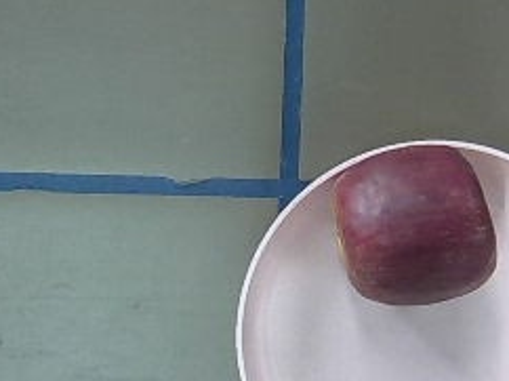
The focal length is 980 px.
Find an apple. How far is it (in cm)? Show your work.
Position in the image: (409, 207)
Edge pixels: (399, 148), (430, 303)
Span in pixels = sqrt((430 - 399)^2 + (303 - 148)^2) = 158 px
Physical span ≈ 7.4 cm
Distance = focal length * physical span / span in pixels = 980 * 7.4 / 158 = 45.9 cm
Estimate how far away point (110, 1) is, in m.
0.51
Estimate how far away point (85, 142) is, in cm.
51.6
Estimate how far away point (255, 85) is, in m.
0.51
